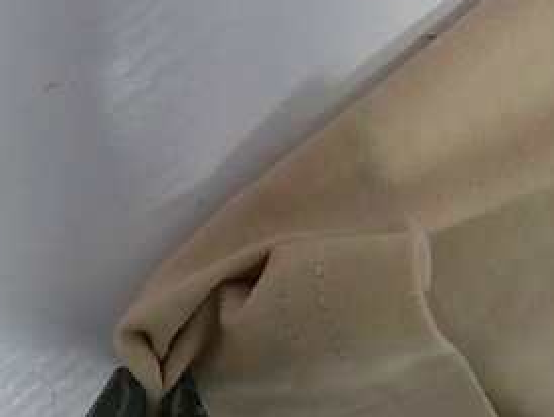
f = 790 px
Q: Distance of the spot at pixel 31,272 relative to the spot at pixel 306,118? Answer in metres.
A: Approximately 0.06 metres.
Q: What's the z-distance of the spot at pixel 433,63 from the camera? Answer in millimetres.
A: Approximately 143 millimetres.
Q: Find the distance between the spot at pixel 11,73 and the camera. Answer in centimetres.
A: Approximately 12 centimetres.
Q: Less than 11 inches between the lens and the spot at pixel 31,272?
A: Yep.
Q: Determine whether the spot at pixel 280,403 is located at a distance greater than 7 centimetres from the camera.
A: Yep.
